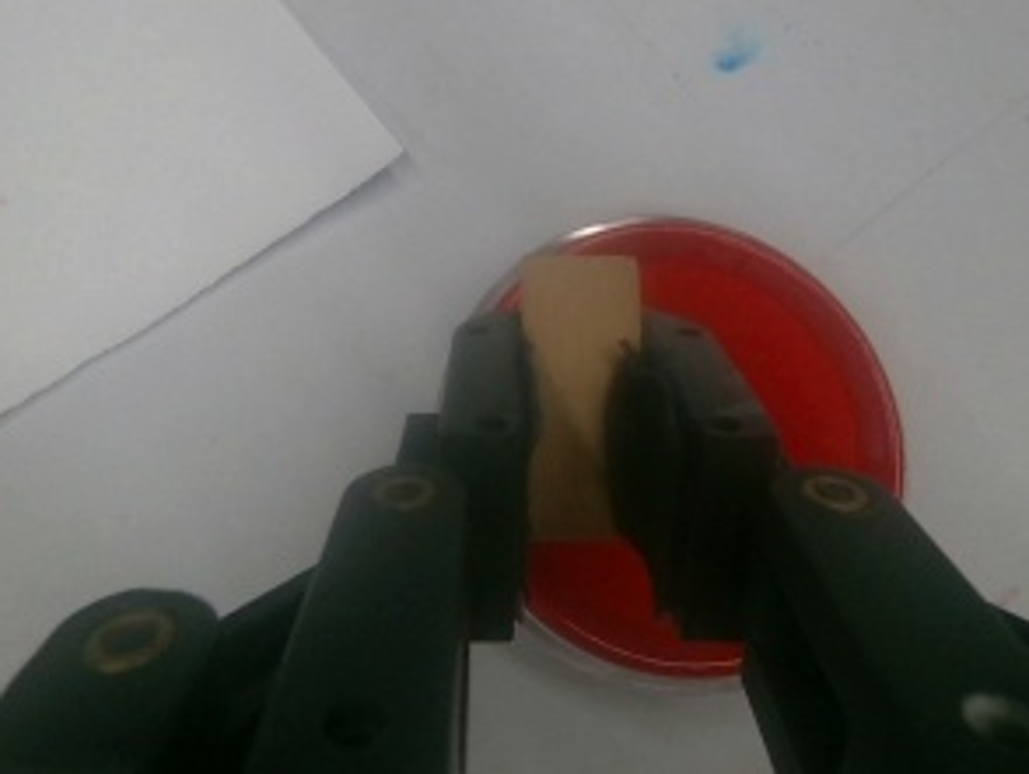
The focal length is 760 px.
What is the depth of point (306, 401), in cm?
13.5
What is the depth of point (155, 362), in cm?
13.4
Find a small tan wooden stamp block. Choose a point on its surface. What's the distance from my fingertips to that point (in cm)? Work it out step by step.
Where the fingertips would meet: pixel (572, 411), depth ≈ 11.2 cm
Small tan wooden stamp block: pixel (579, 344), depth ≈ 10.3 cm
Ahead = object depth - fingertip depth = 10.3 - 11.2 = -0.9 cm
Right of the fingertips ≈ 0.0 cm
Down from the fingertips ≈ -1.0 cm
Straight-line distance = √(ahead² + right² + down²) = √((-0.9)² + 0.0² + (-1.0)²) = 1.3 cm
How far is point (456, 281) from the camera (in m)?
0.14
